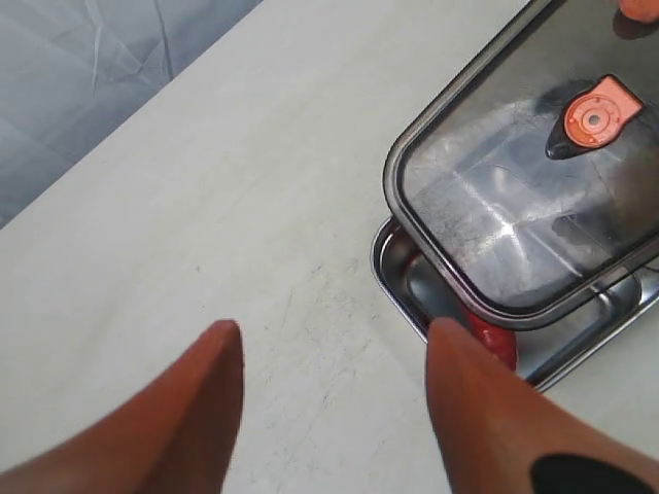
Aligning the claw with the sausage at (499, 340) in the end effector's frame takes 114 millimetres to the right and 123 millimetres down.
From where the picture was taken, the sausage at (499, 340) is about 346 millimetres away.
